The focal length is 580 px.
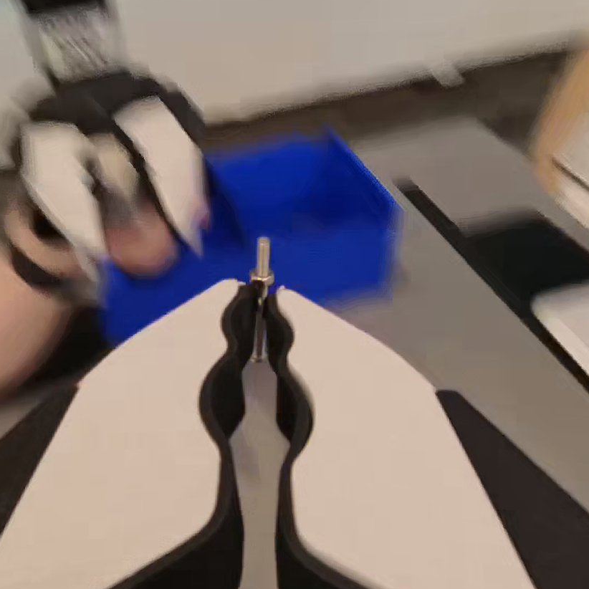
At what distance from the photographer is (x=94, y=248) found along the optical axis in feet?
0.76

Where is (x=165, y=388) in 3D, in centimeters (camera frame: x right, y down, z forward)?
(-2.1, 1.5, 9.2)

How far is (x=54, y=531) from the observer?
0.07 metres

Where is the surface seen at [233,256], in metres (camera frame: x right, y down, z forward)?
(-0.057, -0.032, 0.519)

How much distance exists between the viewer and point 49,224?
12.57 inches

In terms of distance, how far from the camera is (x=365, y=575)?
0.211 feet

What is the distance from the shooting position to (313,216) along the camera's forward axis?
748mm

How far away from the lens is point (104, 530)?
6.7 centimetres

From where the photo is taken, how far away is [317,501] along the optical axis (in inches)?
2.90

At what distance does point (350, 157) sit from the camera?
64.3 cm

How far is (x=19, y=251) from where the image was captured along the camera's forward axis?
0.39 m
